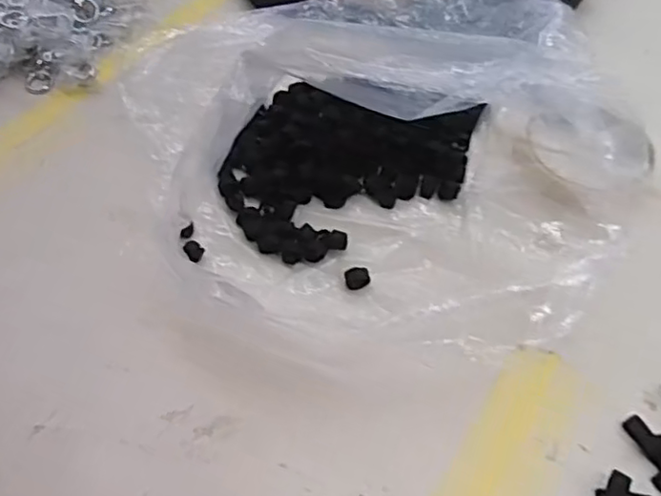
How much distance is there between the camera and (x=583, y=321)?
1.322 feet

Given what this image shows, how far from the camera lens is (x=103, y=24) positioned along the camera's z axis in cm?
51.5

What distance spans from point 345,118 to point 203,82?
107 mm

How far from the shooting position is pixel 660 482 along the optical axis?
1.202 feet

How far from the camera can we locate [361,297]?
16.08 inches

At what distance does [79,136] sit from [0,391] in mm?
197

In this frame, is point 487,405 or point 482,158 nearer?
point 487,405

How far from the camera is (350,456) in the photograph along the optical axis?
0.359m

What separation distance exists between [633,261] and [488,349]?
11.6 centimetres

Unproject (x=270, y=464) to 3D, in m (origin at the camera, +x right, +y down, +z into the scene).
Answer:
(-0.034, 0.113, 0.354)

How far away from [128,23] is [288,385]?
349 millimetres

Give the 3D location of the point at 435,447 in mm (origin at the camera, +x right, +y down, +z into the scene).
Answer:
(52, 103, 364)

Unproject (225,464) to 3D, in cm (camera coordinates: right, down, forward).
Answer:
(-5.7, 11.3, 35.2)

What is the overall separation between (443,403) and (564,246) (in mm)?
126

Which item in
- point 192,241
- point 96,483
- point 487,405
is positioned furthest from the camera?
point 192,241

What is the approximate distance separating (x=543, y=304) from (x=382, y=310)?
3.53 inches

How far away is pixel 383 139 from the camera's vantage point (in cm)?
46.0

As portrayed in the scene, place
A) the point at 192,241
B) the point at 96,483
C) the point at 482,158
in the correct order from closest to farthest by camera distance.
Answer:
the point at 96,483, the point at 192,241, the point at 482,158

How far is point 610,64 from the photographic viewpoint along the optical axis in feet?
1.837

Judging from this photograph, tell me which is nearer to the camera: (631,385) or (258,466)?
(258,466)

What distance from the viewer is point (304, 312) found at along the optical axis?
39.5 centimetres

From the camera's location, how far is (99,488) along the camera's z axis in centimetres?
33.5

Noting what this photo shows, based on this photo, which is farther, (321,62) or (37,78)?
(37,78)
